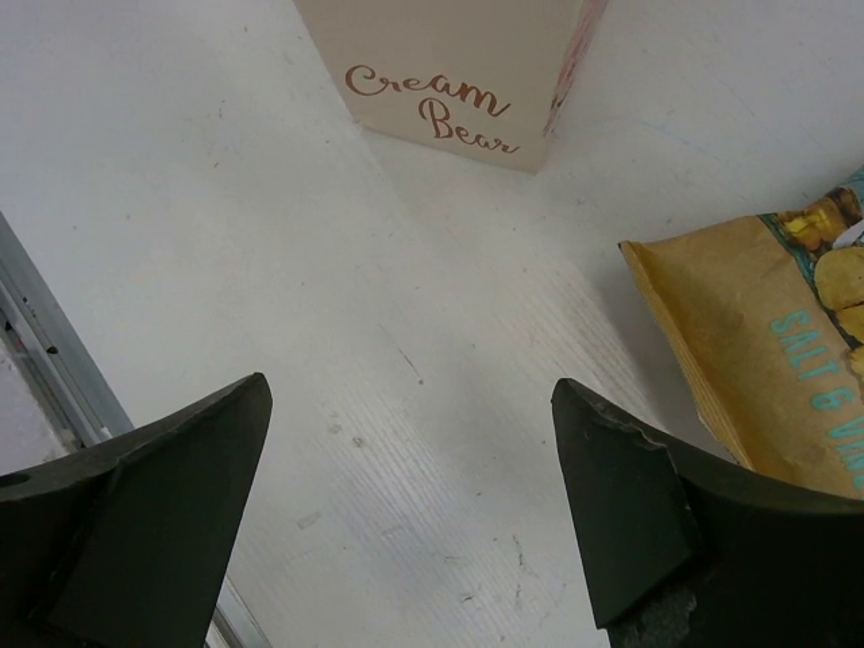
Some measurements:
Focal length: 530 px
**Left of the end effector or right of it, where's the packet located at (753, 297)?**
right

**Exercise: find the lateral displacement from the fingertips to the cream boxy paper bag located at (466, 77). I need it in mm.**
right by 19 mm

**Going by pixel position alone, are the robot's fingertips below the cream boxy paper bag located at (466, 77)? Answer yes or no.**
yes

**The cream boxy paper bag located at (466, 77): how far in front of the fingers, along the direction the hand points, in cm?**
13.9 cm

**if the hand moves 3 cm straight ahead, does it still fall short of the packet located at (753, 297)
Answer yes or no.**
yes

